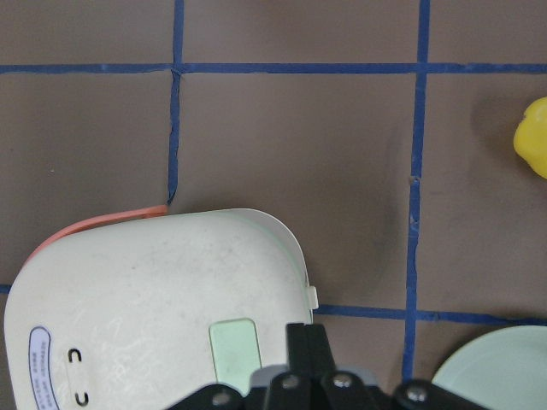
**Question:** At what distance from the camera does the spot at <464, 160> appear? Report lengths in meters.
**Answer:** That's 0.379 meters.

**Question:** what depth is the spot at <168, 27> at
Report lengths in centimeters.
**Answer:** It's 40.7 centimeters away.

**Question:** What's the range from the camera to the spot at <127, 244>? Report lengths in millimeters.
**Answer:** Approximately 226 millimeters.

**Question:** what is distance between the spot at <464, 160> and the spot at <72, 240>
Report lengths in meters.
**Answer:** It's about 0.341 meters.

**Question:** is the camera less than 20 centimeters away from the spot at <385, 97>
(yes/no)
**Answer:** no

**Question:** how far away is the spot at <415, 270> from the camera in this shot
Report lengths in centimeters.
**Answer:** 38.8 centimeters from the camera.

